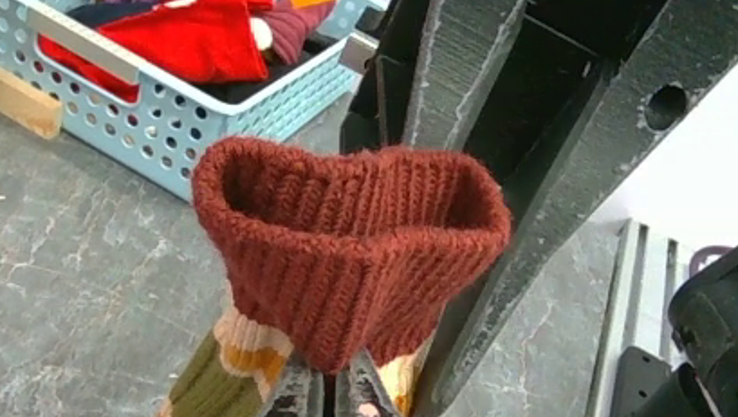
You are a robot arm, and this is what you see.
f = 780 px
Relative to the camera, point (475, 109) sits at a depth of 16.2 centimetres.
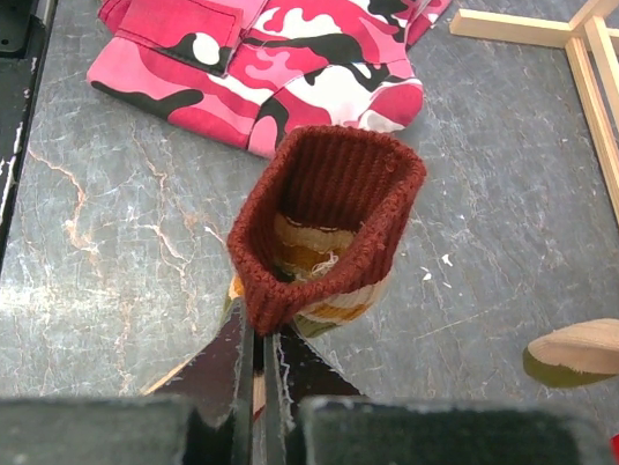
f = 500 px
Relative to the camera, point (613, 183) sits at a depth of 49.2 centimetres.
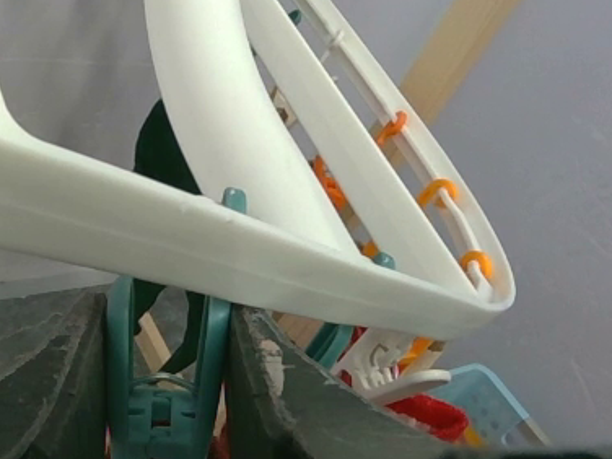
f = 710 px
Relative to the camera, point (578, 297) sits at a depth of 68.9 centimetres.
